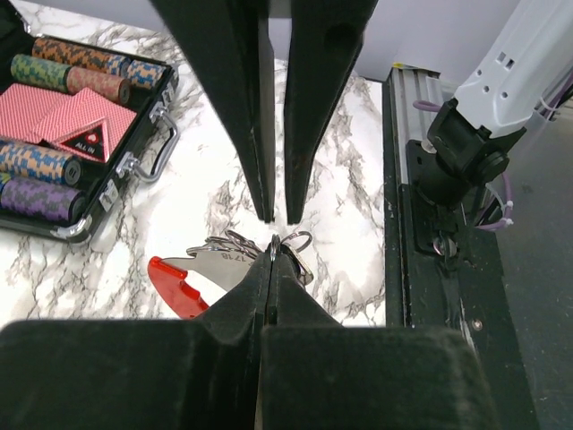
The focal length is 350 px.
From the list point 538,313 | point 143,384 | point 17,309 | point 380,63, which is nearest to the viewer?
point 143,384

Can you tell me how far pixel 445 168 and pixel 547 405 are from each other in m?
0.270

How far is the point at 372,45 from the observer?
63.3 cm

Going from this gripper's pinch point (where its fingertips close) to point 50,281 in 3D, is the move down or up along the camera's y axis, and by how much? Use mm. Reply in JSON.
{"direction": "down", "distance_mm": 43}

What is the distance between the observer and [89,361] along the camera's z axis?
0.032 metres

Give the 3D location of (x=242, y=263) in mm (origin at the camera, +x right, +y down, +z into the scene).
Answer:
(-21, 20, 160)

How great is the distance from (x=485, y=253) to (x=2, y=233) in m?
0.557

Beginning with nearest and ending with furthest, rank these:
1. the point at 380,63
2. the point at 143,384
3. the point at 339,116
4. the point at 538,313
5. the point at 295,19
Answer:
1. the point at 143,384
2. the point at 295,19
3. the point at 538,313
4. the point at 339,116
5. the point at 380,63

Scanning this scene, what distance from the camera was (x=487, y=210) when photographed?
0.490m

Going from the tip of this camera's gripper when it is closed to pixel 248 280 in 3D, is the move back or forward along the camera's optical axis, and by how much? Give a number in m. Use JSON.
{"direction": "back", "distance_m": 0.037}

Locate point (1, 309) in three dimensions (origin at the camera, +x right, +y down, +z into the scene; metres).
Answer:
(-0.266, 0.083, 0.321)

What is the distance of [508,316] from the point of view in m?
0.399

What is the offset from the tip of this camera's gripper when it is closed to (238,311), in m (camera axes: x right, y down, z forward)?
(-0.006, 0.004, -0.062)

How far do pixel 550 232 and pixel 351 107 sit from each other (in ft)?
1.120

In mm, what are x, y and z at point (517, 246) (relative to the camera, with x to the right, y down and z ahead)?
(302, 36, 459)

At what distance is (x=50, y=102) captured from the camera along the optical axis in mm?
437

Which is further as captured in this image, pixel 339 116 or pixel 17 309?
pixel 339 116

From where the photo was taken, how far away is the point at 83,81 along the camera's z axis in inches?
17.52

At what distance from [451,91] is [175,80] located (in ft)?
1.603

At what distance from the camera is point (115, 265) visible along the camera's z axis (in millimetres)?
361

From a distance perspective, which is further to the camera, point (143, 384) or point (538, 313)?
point (538, 313)

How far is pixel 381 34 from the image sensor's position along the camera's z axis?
615mm

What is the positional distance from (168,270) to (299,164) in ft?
0.319

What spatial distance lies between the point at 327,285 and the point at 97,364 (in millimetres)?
366

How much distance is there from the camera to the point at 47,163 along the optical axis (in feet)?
1.191

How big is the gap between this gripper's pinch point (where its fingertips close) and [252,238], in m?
0.259

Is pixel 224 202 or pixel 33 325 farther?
pixel 224 202
